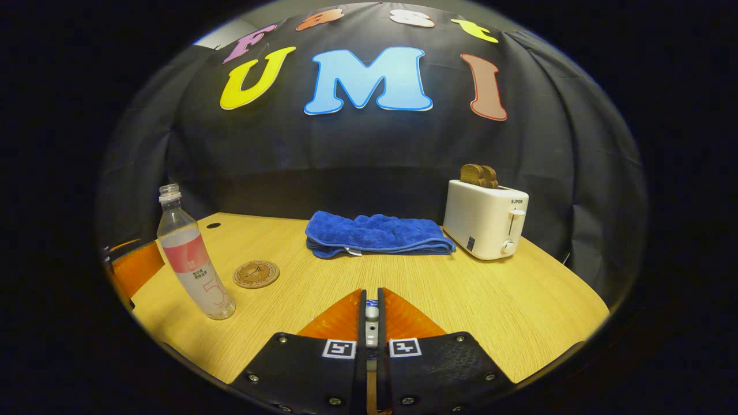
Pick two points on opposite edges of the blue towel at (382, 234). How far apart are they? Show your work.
True span: about 31.3 cm
Edges: (307, 234), (442, 234)
Span in pixels = 442 - 307 = 135 px
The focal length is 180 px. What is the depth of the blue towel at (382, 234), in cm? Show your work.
Depth = focal length * true span / span in pixels = 180 * 31.3 / 135 = 41.7 cm
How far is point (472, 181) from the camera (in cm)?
39.6
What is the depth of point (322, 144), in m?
0.501
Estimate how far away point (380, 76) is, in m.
0.420
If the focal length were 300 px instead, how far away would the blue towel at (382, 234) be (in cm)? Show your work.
Depth = focal length * true span / span in pixels = 300 * 31.3 / 135 = 69.6 cm
